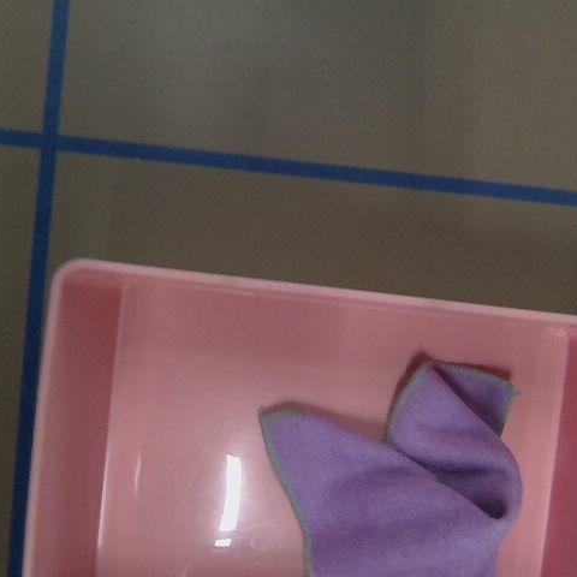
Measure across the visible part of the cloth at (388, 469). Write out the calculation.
Real span: about 14.9 cm
Opposite edges: (275, 469), (517, 469)
Span in the image = 517 - 275 = 242 px
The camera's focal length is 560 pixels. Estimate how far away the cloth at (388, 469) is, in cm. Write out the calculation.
Depth = focal length * real span / span in the image = 560 * 14.9 / 242 = 34.5 cm
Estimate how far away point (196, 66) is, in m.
0.363
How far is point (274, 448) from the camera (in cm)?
36.4
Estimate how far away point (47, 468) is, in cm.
27.0
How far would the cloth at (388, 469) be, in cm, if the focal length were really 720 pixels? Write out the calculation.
Depth = focal length * real span / span in the image = 720 * 14.9 / 242 = 44.3 cm
